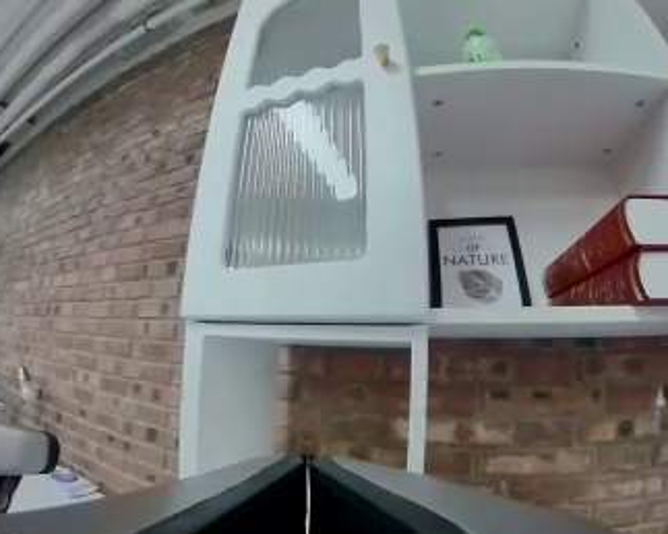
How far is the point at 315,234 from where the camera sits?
13.73 inches

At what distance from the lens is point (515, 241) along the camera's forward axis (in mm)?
492

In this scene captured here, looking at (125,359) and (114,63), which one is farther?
(114,63)

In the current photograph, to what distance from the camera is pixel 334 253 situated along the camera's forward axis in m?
0.335

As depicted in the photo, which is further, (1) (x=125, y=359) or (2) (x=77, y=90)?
(2) (x=77, y=90)

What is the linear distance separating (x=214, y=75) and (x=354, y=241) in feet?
3.392

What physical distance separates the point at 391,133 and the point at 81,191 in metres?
1.355

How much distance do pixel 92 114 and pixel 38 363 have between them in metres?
1.207

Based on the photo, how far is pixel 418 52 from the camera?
0.625 meters

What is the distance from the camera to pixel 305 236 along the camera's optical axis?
0.353m

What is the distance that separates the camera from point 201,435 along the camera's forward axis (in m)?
0.342

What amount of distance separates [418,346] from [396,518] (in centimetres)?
24.1

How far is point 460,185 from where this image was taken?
1.855ft

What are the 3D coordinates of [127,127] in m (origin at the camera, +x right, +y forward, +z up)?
(-0.830, 1.090, 0.592)

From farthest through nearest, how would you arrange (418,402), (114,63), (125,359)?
1. (114,63)
2. (125,359)
3. (418,402)

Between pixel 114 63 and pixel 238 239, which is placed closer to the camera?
pixel 238 239

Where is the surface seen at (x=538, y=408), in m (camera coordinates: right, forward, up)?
(0.377, 0.479, -0.248)

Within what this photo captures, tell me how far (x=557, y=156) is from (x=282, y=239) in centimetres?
50.8

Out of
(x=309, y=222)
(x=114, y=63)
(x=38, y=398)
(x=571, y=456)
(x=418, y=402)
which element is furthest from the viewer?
(x=114, y=63)

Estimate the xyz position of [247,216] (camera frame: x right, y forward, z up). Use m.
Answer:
(-0.109, 0.386, 0.065)

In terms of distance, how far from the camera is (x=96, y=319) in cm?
86.3

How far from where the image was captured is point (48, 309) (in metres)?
0.978

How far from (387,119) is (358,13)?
0.764 ft
